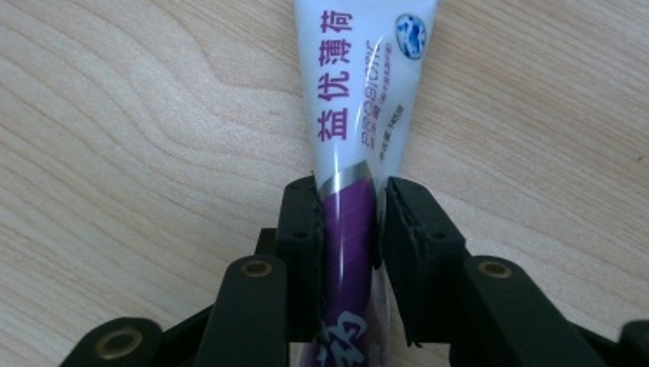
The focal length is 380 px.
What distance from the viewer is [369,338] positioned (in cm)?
8.3

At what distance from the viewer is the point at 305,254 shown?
73 millimetres

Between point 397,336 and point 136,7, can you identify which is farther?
point 136,7

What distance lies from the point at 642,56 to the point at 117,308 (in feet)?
0.613

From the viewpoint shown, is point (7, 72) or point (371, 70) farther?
point (7, 72)

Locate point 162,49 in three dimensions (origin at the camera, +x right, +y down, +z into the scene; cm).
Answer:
(-5.4, -4.5, 12.5)

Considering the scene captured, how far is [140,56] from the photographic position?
0.124 m

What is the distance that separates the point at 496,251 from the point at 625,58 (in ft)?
0.258

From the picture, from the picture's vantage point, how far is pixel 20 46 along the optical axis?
12.5 cm

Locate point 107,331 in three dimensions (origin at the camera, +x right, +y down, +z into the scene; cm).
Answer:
(-3.4, 2.3, 5.8)

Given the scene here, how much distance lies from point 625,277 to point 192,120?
0.143 m

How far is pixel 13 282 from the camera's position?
11.3cm

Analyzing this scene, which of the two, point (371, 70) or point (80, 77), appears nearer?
point (371, 70)

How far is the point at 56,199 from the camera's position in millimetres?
117

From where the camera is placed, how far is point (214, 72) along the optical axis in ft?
0.406

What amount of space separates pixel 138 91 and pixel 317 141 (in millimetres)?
71

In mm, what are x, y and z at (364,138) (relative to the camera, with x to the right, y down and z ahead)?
(9, -11, 89)

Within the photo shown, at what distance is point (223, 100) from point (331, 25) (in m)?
0.048

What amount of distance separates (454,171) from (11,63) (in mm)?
150

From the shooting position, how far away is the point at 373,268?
89mm

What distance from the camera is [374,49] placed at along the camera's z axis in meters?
0.091
